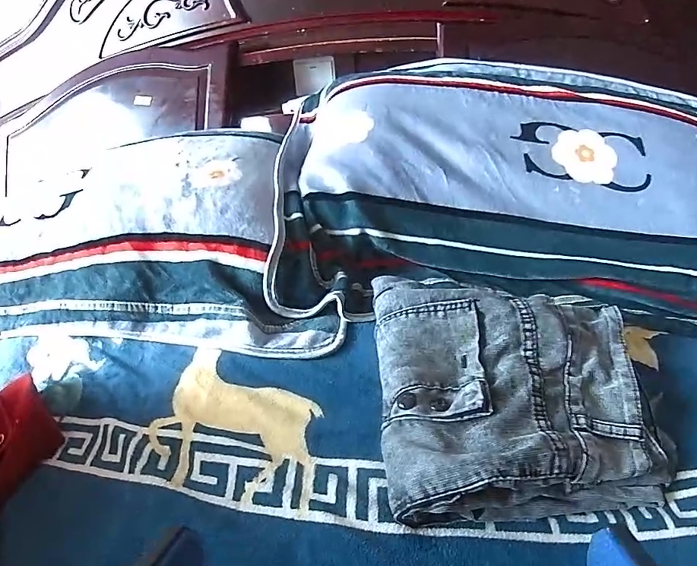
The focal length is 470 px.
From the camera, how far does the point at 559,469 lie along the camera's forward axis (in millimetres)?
260

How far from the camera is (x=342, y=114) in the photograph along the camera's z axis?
0.611 m

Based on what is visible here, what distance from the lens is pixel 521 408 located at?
0.305m

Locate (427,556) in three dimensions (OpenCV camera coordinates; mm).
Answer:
(50, 175, 261)

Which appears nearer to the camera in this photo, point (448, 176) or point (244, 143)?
point (448, 176)

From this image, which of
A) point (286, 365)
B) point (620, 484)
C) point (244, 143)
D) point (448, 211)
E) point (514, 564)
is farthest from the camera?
point (244, 143)

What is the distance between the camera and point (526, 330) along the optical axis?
1.169 ft

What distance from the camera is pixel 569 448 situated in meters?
0.272

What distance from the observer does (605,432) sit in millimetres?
294

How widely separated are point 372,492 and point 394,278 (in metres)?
0.206

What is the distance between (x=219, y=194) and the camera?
529mm

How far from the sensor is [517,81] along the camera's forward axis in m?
0.616

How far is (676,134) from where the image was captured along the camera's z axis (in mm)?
517

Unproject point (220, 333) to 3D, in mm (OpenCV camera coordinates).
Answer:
(-131, 47, 465)

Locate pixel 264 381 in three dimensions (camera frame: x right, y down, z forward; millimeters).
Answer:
(-79, 90, 424)

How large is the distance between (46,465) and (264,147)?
0.468 m

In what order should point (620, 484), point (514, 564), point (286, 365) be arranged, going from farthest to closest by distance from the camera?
point (286, 365), point (620, 484), point (514, 564)

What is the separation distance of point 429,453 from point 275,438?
14.7 cm

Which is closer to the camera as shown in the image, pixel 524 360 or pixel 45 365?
pixel 524 360

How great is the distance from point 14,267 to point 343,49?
2.035 ft

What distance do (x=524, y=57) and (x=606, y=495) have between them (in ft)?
2.166

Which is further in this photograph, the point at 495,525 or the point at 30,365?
the point at 30,365

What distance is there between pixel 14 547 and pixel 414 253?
503 mm
